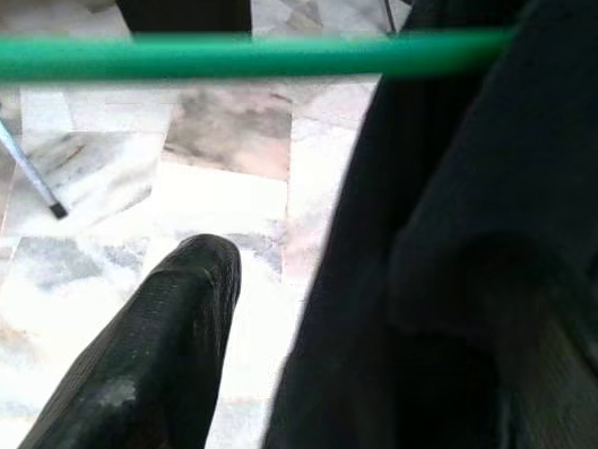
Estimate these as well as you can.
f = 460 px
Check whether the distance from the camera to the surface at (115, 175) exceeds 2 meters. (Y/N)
N.
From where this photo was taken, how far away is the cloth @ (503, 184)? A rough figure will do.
About 0.08 meters.
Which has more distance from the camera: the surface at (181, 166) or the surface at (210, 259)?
The surface at (181, 166).
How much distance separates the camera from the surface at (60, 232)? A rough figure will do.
About 0.97 meters.
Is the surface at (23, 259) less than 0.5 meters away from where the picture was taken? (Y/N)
N.
